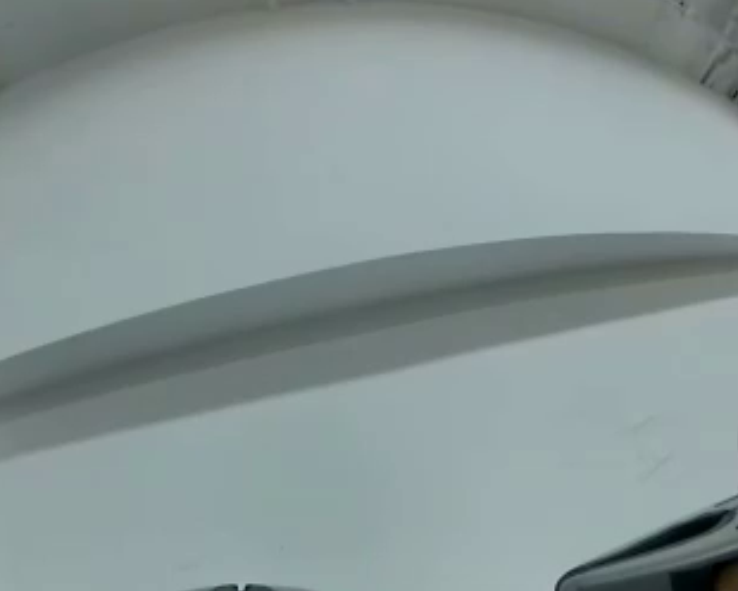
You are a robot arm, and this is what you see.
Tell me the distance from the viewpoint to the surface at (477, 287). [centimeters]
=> roughly 93.0 centimeters
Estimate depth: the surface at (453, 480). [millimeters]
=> roughly 644 millimeters
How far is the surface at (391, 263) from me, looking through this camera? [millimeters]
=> roughly 741 millimeters
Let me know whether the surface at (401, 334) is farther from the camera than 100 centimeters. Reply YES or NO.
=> NO
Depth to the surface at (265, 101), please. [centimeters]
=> roughly 103.9 centimeters
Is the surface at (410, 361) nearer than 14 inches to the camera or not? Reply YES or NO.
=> NO
